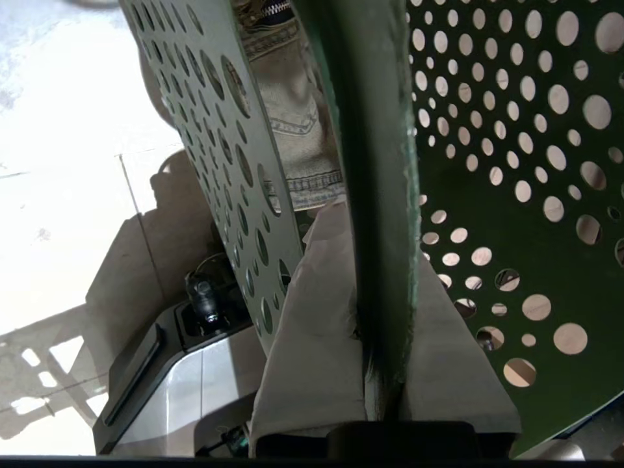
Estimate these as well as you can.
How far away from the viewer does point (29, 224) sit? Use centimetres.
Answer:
52.0 cm
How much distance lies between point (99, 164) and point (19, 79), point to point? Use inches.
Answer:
4.7 in
